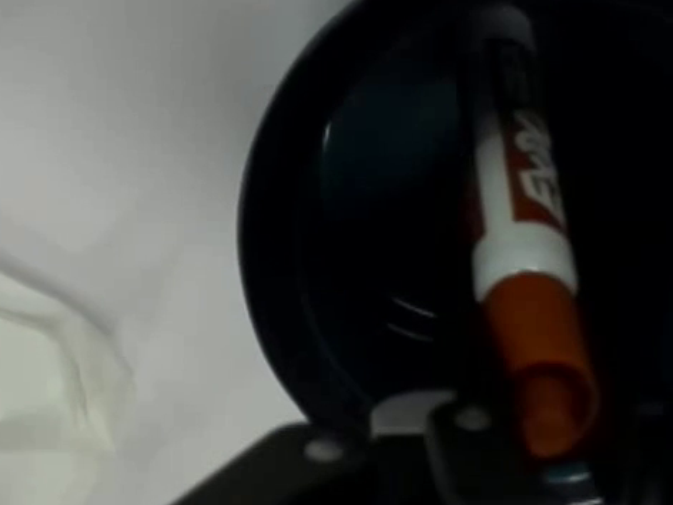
(1) If I'm looking through this camera, how far away is the spot at pixel (432, 139)?
Solution: 18.6 cm.
(2) Please report the distance between the lens and the spot at pixel (184, 384).
Solution: 28.0 cm.
(3) Could you tell me how far apart the spot at pixel (432, 139) and the spot at pixel (33, 23) really are?
Solution: 11.8 cm.
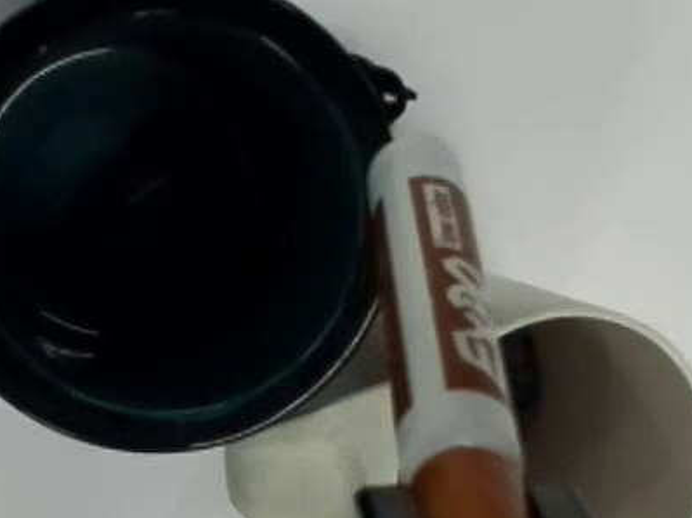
(4) If I'm looking through this camera, how far away is the spot at pixel (580, 418)?
Solution: 36.3 cm.
(5) Please report the distance between the lens and the spot at pixel (254, 510).
Solution: 30.1 cm.
(6) Could you tell me how far apart the spot at pixel (580, 418) and the spot at pixel (132, 11) really are?
Solution: 17.7 cm.
